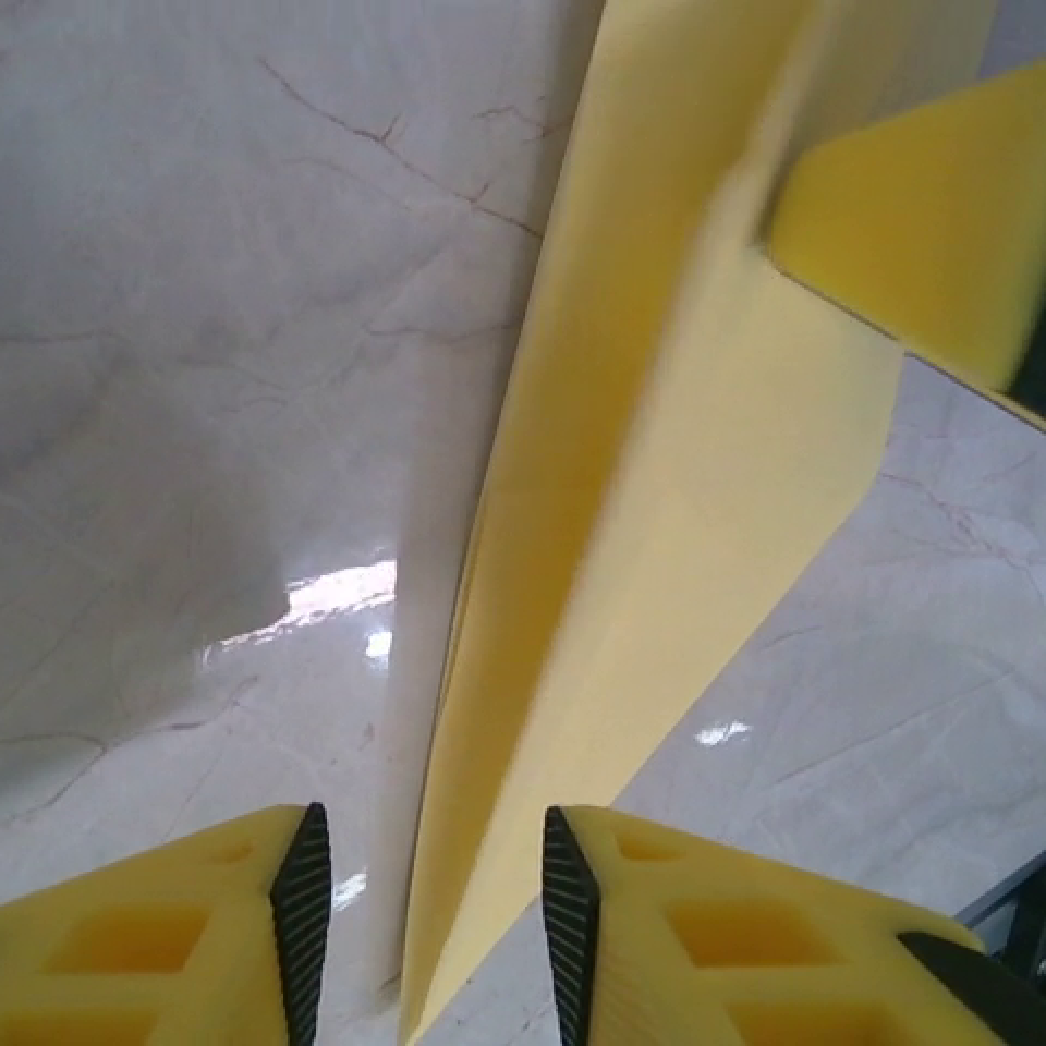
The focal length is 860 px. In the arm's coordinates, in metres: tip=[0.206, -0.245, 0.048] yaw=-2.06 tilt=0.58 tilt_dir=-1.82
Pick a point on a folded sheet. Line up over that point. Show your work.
Folded sheet: pixel (659, 524)
Where the gripper would land: (306, 716)
Gap right in the picture ≈ 0.060 m
Gap up in the picture ≈ 0.019 m
Picture right, in the arm's axes = (cos(yaw), sin(yaw)) = (cos(-2.06), sin(-2.06)) = (-0.470, -0.883)
Picture up, in the arm's axes = (-sin(yaw), cos(yaw)) = (0.883, -0.470)
Move = gap right × picture right + gap up × picture up = 0.060 × (-0.470, -0.883) + 0.019 × (0.883, -0.470) = (-0.011, -0.062) m
New position = tip + move = (0.206, -0.245) + (-0.011, -0.062) = (0.195, -0.307) m
Distance to move = √((-0.011)² + (-0.062)²) = 0.063 m
Lined up before moving (within 0.02 m)? 0.063 ≥ 0.02, so no
